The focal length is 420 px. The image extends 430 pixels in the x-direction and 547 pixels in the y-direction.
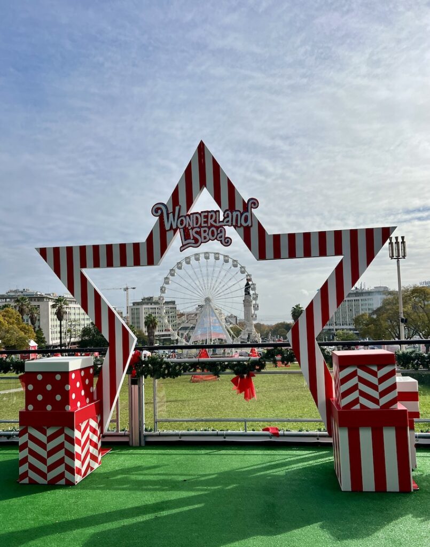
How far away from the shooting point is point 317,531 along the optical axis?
9.93ft

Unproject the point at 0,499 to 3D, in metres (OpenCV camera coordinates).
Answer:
(-1.93, 2.03, 3.82)

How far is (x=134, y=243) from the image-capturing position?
5.30 metres

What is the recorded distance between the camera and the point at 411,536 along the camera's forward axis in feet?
9.53

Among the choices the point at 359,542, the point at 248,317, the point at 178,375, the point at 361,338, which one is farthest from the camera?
the point at 361,338

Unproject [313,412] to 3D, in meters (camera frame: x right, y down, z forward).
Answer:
(1.37, 1.95, 5.94)

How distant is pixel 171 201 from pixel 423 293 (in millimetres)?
42198

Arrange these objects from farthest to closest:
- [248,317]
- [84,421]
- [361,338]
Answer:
[361,338] > [248,317] > [84,421]

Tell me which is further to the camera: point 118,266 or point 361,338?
point 361,338

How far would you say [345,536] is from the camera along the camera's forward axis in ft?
9.65

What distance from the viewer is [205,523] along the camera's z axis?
321cm

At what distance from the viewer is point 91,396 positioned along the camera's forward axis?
4.91m

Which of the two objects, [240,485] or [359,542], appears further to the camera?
[240,485]

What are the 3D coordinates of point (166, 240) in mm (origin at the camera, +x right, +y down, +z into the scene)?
(-596, -410, 5211)

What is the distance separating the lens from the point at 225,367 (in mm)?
5375

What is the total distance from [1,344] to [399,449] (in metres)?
49.6

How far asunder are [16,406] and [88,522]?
3.42m

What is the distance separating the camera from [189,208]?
207 inches

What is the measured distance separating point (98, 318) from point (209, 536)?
9.73 feet

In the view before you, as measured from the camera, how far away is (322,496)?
368 centimetres

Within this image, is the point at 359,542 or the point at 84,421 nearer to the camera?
the point at 359,542

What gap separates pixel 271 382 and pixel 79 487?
2.71m

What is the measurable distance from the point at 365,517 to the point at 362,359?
131 cm
